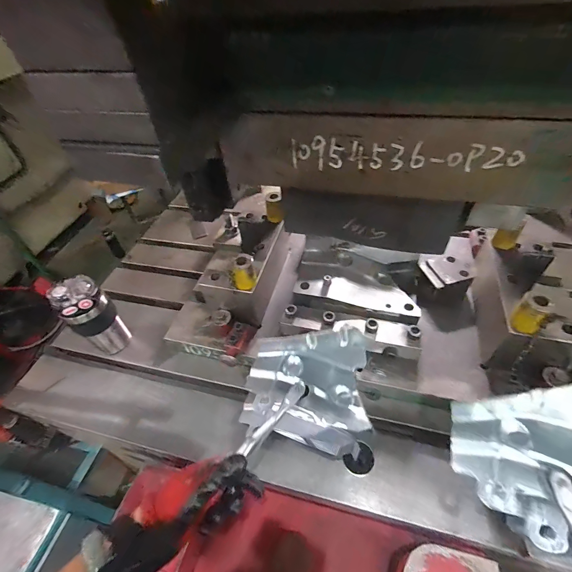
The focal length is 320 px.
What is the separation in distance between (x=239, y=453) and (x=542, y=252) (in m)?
0.636

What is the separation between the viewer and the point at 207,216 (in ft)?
1.743

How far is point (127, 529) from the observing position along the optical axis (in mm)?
341

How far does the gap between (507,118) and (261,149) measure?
0.234 m

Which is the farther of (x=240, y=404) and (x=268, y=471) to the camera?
(x=240, y=404)

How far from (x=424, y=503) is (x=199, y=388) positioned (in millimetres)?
435

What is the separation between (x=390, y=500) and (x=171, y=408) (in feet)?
1.366

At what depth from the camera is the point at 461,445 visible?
16.26 inches

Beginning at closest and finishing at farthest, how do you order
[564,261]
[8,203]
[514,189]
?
1. [514,189]
2. [564,261]
3. [8,203]

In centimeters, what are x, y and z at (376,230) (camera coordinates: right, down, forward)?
(12.8, -8.0, 45.1)

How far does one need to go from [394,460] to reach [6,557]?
3.051 ft

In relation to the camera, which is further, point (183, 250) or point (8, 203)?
point (8, 203)

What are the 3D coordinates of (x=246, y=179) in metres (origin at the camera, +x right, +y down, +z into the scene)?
(-0.049, -0.131, 0.390)

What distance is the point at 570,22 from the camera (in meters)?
0.229

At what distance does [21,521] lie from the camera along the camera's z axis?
77.0 cm

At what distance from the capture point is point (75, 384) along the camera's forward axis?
0.632m

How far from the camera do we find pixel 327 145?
0.331 metres

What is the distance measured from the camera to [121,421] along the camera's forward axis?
1.955ft

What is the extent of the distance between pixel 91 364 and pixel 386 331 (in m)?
0.602

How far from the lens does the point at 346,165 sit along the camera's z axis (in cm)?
34.0

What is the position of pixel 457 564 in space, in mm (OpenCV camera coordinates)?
(224, 364, 414)

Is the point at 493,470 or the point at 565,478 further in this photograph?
the point at 493,470

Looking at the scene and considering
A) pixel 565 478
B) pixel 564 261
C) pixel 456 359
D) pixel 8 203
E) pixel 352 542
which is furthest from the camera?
pixel 8 203
